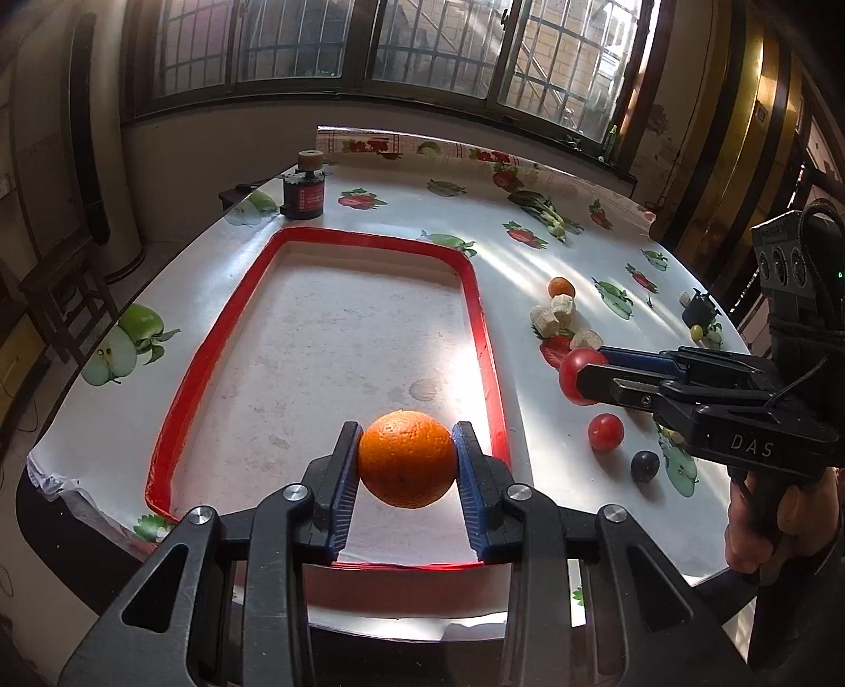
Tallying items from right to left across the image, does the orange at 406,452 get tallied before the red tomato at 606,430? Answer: no
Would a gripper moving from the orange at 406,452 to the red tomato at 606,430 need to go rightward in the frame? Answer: yes
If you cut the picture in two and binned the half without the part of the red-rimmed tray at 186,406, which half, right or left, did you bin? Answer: right
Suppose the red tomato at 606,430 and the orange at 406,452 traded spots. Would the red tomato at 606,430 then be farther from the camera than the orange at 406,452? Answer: no
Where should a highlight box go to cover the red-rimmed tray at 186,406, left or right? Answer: left
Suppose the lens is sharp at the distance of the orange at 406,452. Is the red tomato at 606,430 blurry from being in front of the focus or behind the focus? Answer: behind the focus
